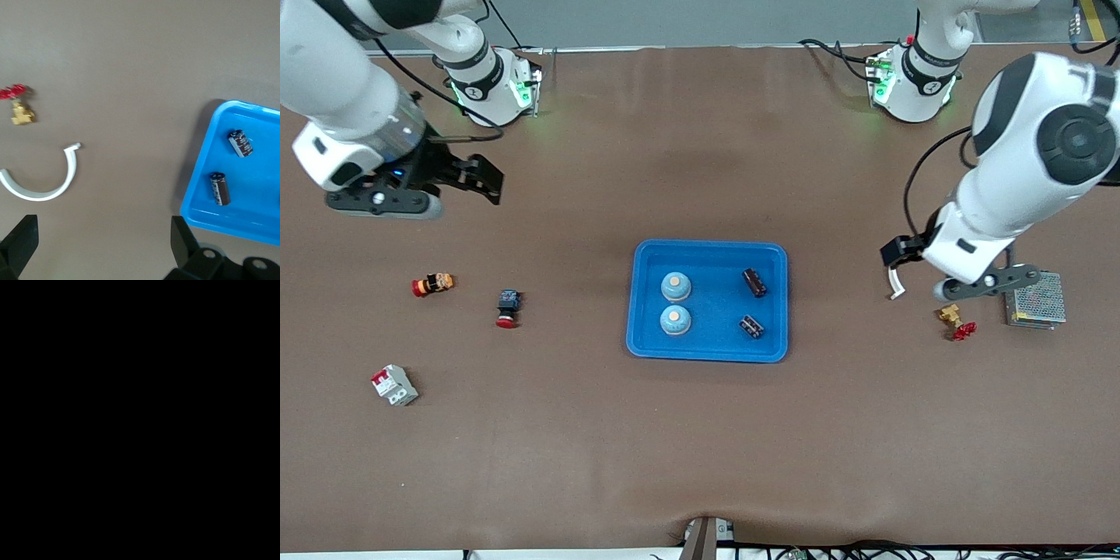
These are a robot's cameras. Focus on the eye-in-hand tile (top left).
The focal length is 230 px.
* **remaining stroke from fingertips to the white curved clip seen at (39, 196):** 30.8 centimeters
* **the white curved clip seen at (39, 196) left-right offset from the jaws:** left by 15.7 centimeters
